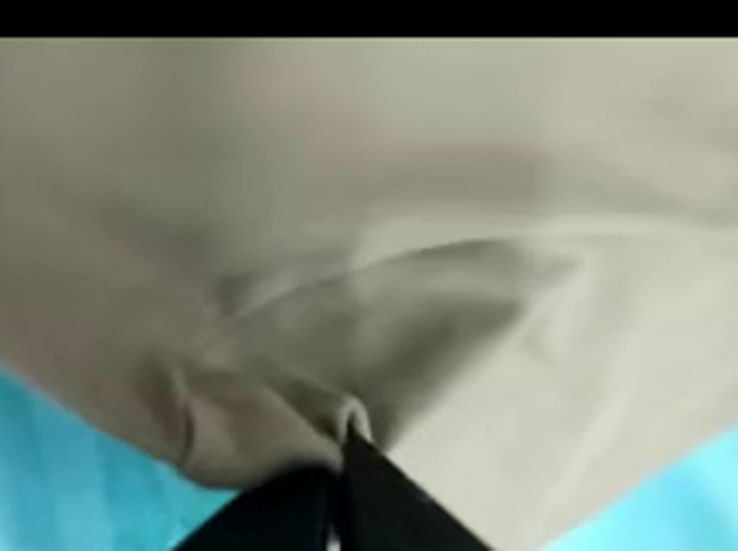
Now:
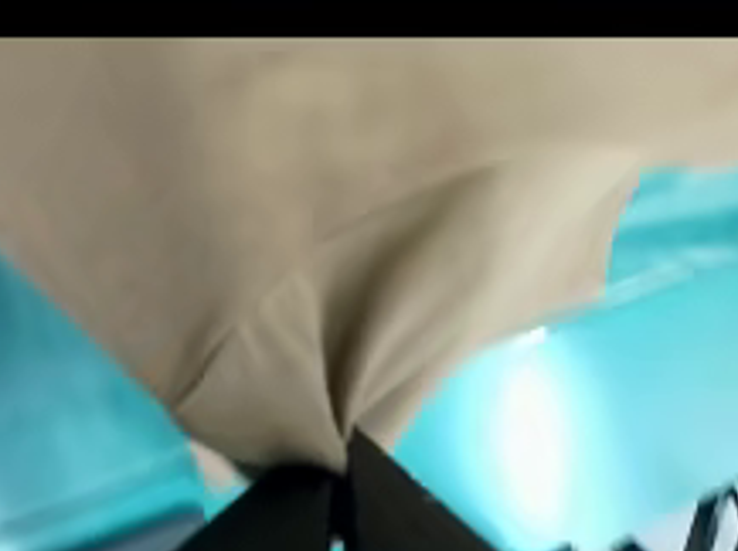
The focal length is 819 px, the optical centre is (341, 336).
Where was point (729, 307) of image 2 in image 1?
out of view
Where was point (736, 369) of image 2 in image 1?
out of view
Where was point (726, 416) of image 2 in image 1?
out of view
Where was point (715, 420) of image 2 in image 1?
out of view
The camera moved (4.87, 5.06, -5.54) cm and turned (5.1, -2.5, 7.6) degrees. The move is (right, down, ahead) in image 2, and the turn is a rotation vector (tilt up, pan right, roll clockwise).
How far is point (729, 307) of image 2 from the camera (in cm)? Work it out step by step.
Match in image 1: out of view, so can't triangulate
Depth ≈ 43.8 cm
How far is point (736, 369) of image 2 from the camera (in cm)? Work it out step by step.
Match in image 1: out of view, so can't triangulate
Depth ≈ 46.5 cm
